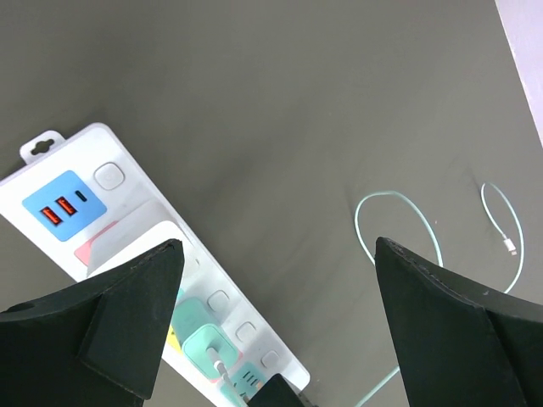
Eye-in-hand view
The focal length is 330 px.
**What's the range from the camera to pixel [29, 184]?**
It's roughly 19.2 centimetres from the lens.

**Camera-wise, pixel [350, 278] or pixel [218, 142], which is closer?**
Pixel [218, 142], I think.

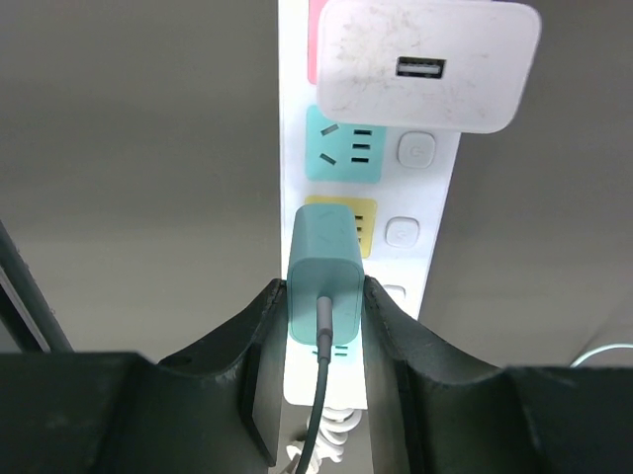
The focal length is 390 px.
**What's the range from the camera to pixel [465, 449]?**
It's roughly 5.0 centimetres from the lens.

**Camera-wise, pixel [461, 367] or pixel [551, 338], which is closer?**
Pixel [461, 367], I think.

